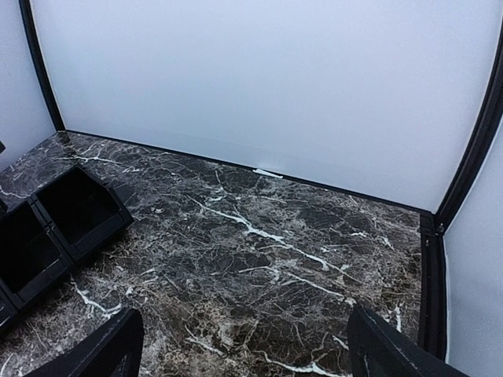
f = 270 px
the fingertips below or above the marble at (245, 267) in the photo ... below
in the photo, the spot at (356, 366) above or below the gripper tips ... below
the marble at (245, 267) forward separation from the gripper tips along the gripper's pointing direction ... 0.223 m
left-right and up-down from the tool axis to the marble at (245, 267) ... right by 0.001 m; down by 0.171 m
